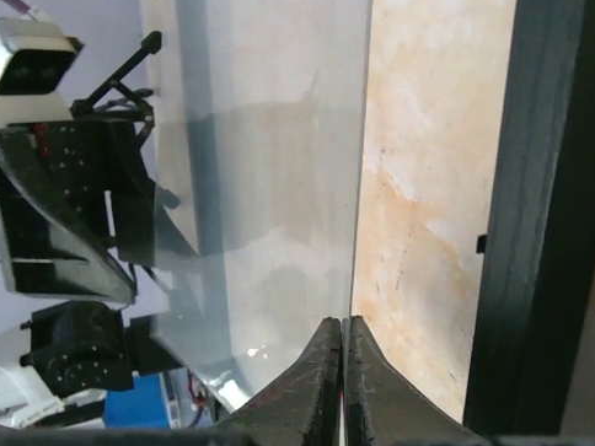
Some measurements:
From this vantage point, how far off is the spot at pixel (274, 62)?
Answer: 24.8 centimeters
how far between the spot at pixel (263, 418) and the spot at pixel (274, 62)
Answer: 19.7 centimeters
By what amount is the spot at pixel (4, 385) deeper than the spot at pixel (263, 418)?
Answer: 41.6 centimeters
Which is closer: the spot at pixel (261, 21), the spot at pixel (470, 141)?
Answer: the spot at pixel (470, 141)
Could you estimate how far the spot at pixel (374, 387) is from the camera?
Answer: 9.1 centimeters
Estimate depth: the spot at pixel (395, 122).
Answer: 15.6 centimeters
